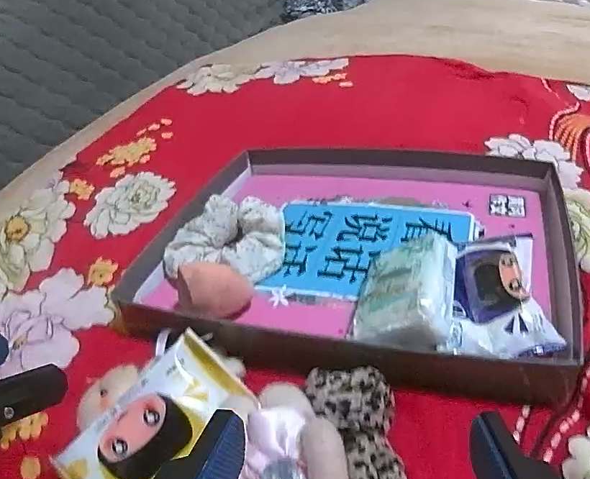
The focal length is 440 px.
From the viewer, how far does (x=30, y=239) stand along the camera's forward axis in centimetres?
43.4

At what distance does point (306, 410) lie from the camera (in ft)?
0.619

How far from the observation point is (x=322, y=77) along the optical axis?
630 mm

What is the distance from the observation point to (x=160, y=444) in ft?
0.644

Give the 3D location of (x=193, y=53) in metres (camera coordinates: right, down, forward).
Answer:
(-0.252, -0.447, 0.984)

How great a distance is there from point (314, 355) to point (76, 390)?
0.164 meters

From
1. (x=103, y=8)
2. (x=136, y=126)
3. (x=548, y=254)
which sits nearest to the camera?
(x=548, y=254)

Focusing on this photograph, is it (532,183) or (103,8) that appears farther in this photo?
(103,8)

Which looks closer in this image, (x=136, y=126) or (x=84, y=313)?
(x=84, y=313)

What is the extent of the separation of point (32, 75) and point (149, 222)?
0.475 m

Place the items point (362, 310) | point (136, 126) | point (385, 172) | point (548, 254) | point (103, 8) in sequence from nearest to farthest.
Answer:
point (362, 310), point (548, 254), point (385, 172), point (136, 126), point (103, 8)

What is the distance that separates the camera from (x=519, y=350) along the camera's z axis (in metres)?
0.206

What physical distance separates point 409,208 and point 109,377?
263 mm

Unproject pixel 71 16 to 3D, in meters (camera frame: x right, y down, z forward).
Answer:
(-0.431, -0.430, 0.687)

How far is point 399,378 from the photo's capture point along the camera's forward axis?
8.81 inches

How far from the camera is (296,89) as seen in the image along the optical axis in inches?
24.07

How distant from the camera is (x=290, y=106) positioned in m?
0.571

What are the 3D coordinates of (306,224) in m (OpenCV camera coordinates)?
(0.009, -0.012, 0.372)

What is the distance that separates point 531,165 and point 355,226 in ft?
0.548

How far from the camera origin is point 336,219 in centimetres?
36.9

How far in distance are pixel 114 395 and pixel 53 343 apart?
0.107 meters

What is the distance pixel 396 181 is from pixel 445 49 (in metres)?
0.493

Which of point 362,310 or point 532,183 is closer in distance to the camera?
point 362,310
